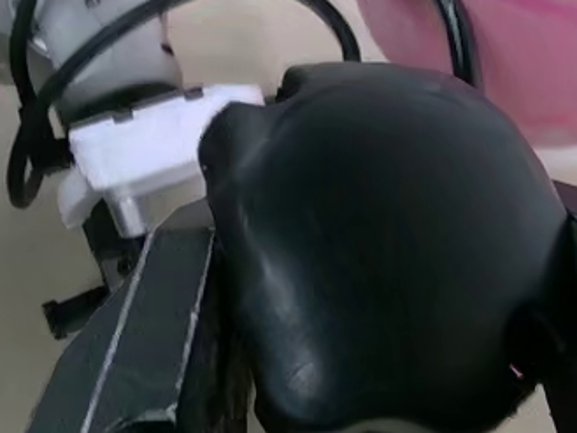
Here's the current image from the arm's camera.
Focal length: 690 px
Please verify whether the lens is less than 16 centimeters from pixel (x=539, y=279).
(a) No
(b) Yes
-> (b) Yes
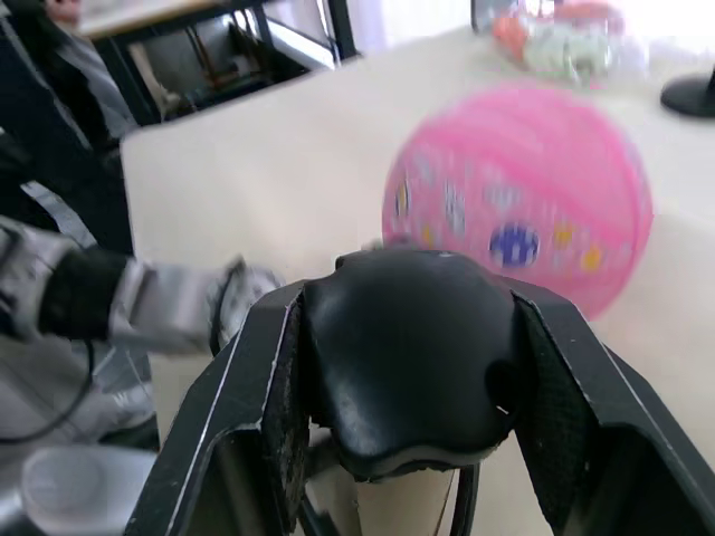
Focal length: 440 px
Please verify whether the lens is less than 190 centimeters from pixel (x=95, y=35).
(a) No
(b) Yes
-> (b) Yes
